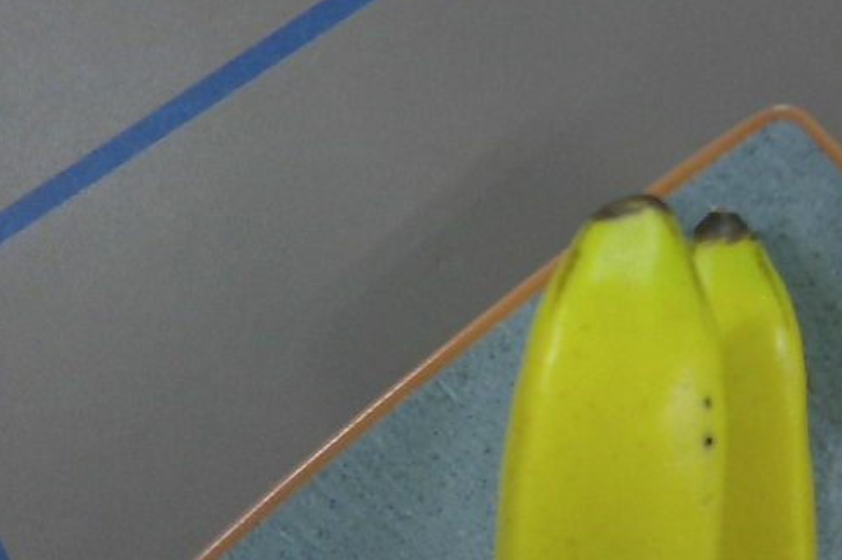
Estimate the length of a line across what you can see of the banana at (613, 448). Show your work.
Physical span: about 3.6 cm
Opposite edges: (506, 443), (726, 454)
Span in pixels = sqrt((726 - 506)^2 + (454 - 443)^2) = 220 px
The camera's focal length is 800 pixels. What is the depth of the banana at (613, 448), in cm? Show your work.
Distance = focal length * physical span / span in pixels = 800 * 3.6 / 220 = 13.1 cm
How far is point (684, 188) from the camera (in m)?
0.195
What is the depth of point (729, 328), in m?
0.177
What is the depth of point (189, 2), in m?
0.282
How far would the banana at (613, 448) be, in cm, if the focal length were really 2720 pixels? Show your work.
Distance = focal length * physical span / span in pixels = 2720 * 3.6 / 220 = 44.5 cm
